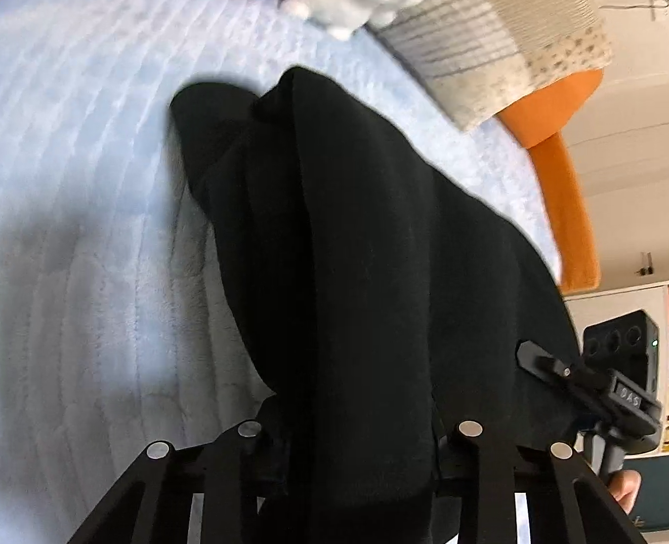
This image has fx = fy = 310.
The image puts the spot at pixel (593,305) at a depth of 126.1 centimeters.
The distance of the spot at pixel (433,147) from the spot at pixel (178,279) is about 33.8 centimeters.
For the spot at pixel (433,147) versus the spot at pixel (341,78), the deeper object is the spot at pixel (433,147).
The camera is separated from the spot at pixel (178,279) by 12.7 centimeters.
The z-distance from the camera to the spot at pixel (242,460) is 6.2 centimeters.
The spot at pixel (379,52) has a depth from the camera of 32.6 centimeters.
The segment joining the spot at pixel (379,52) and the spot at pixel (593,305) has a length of 170.9 centimeters.
